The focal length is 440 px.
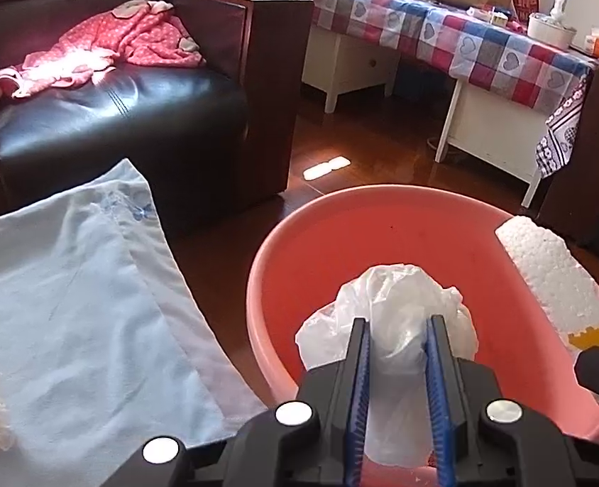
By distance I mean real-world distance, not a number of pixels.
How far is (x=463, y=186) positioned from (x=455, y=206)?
1165 mm

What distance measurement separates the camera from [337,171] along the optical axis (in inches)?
54.20

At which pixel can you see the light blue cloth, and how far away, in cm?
[70, 308], 24.9 cm

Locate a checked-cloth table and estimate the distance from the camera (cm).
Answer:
(453, 38), 121.1 cm

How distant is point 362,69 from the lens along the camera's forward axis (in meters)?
1.748

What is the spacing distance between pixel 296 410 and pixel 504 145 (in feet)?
4.672

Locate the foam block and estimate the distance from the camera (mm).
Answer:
[560,283], 167 mm

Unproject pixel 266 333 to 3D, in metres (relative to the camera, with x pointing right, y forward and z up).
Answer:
(-0.016, 0.200, -0.041)

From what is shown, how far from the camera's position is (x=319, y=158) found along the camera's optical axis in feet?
4.695

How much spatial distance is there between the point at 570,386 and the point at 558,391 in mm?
15

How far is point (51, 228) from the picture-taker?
291 mm

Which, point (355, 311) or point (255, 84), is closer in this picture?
point (355, 311)

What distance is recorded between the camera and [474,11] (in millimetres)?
1304

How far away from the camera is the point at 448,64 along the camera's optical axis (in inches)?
49.70

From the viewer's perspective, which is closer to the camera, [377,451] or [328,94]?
[377,451]

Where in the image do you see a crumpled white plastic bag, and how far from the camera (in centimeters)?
[393,308], 12.7 centimeters

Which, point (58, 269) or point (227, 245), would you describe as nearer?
point (58, 269)

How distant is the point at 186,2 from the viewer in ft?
3.248

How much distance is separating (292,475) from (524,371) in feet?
0.976

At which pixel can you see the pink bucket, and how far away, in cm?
(333, 223), 29.4 cm

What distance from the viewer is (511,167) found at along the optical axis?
1313 mm

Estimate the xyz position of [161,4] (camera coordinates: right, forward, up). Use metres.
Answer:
(-0.404, 1.012, 0.618)
